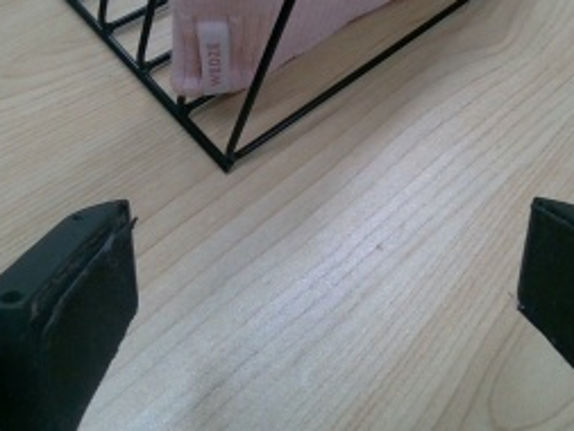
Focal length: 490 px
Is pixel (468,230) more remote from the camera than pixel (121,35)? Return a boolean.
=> False
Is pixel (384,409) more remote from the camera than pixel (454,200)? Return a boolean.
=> False
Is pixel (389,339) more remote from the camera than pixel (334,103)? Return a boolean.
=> False
